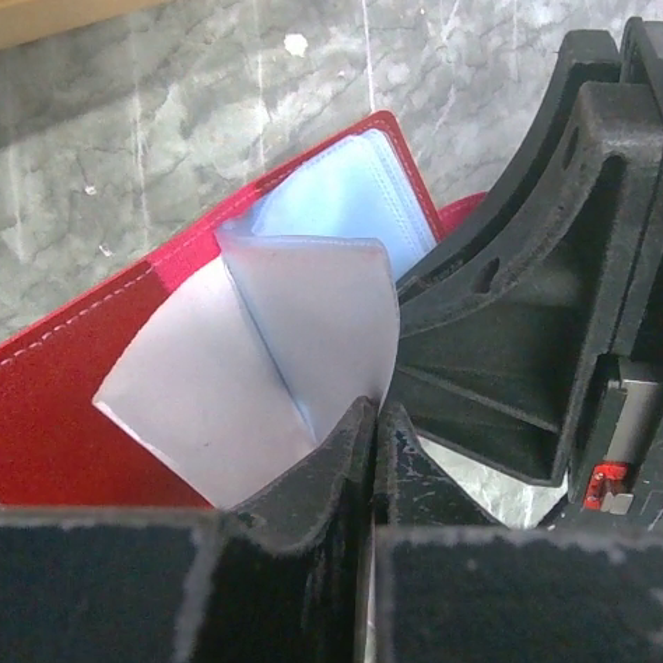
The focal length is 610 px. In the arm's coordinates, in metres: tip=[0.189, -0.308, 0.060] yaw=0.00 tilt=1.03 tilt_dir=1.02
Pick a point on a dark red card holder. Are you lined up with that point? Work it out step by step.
Dark red card holder: at (4, 425)
Going straight down, the gripper lands at: (306, 393)
Error right in the picture ~ -0.072 m
Error up in the picture ~ -0.003 m
Picture right, in the arm's axes = (cos(yaw), sin(yaw)) = (cos(0.00), sin(0.00)) = (1.000, 0.000)
Picture up, in the arm's axes = (-sin(yaw), cos(yaw)) = (0.000, 1.000)
Move = error right * picture right + error up * picture up = -0.072 * (1.000, 0.000) + (-0.003) * (0.000, 1.000) = (-0.072, -0.003) m
Goal = tip + move = (0.189, -0.308) + (-0.072, -0.003) = (0.117, -0.311) m
Distance to move = sqrt((-0.072)**2 + (-0.003)**2) = 0.072 m
Lined up (within 0.02 m)? 0.072 >= 0.02, so no
